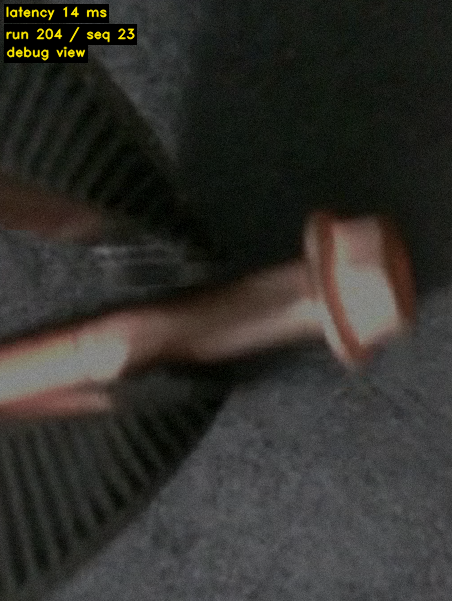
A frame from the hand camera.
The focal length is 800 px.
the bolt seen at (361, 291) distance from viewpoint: 10.2 cm
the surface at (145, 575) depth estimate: 12.4 cm
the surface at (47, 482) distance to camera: 9.1 cm
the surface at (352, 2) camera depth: 11.5 cm
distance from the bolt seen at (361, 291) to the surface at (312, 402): 2.0 cm
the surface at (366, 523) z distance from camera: 11.1 cm
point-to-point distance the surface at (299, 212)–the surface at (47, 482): 5.2 cm
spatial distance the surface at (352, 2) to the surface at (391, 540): 7.6 cm
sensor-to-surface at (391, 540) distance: 10.9 cm
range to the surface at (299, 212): 11.7 cm
